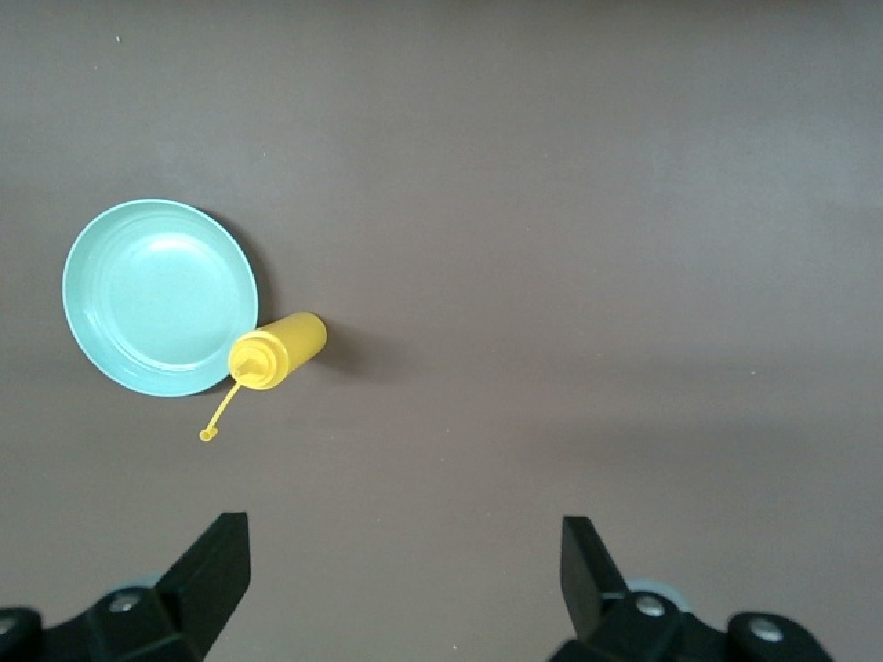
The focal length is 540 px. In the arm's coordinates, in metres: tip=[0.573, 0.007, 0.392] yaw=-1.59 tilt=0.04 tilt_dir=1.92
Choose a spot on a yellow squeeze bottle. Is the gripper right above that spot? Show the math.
Yellow squeeze bottle: pixel (268, 352)
Where the gripper would land: (445, 341)
Offset right in the picture ≈ -0.131 m
Offset up in the picture ≈ 0.013 m (measured parallel to the ground, though from here the point appears below the landing spot)
Picture right, in the arm's axes = (cos(yaw), sin(yaw)) = (cos(-1.59), sin(-1.59)) = (-0.019, -1.000)
Picture up, in the arm's axes = (-sin(yaw), cos(yaw)) = (1.000, -0.019)
Move = offset right * picture right + offset up * picture up = -0.131 * (-0.019, -1.000) + 0.013 * (1.000, -0.019) = (0.015, 0.131) m
Target = tip + move = (0.573, 0.007) + (0.015, 0.131) = (0.588, 0.138) m
Length of the move = sqrt(0.015^2 + 0.131^2) = 0.132 m
Lined up (within 0.02 m)? 0.132 >= 0.02, so no
